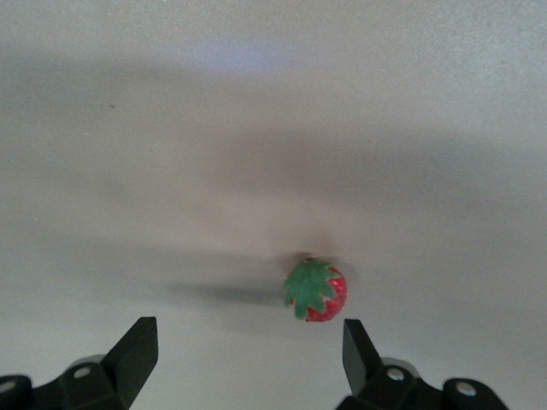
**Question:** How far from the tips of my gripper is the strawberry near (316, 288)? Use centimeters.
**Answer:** approximately 3.7 cm

